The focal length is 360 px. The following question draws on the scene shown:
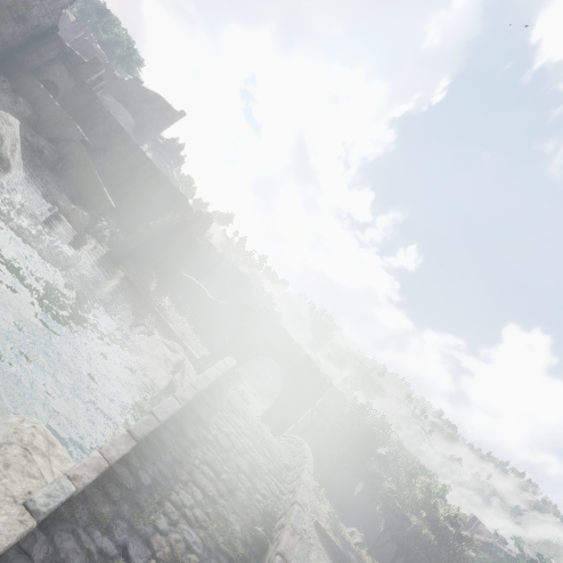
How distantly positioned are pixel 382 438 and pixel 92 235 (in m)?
28.9

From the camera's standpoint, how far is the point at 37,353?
42.8 ft

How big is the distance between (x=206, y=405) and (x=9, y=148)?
20.1 meters

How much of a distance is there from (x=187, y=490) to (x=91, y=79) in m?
46.2

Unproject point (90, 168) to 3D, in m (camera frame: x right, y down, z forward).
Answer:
(-15.06, -8.95, 29.02)

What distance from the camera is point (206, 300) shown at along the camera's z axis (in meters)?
37.7

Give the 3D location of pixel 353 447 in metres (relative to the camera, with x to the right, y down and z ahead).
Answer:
(6.38, 14.61, 32.10)

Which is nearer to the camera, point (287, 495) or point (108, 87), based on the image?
point (287, 495)

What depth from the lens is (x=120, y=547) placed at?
584 centimetres

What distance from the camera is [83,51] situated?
68.3m

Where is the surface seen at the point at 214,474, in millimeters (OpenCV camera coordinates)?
(-1492, 4328, 8229)

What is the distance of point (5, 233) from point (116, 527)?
16.9m

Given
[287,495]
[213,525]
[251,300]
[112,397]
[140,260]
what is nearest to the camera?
[213,525]

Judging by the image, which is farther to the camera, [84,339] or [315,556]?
[315,556]

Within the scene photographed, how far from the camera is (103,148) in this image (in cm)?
3972

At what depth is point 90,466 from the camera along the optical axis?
18.7 ft

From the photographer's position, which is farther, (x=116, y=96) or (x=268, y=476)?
(x=116, y=96)

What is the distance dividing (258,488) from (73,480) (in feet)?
16.0

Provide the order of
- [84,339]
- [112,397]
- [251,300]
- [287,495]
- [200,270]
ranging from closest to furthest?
[287,495]
[112,397]
[84,339]
[200,270]
[251,300]

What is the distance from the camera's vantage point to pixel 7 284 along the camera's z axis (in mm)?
15138

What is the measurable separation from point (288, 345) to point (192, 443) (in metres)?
18.4

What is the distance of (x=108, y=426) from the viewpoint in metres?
13.7

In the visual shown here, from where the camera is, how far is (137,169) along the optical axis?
39.4 m
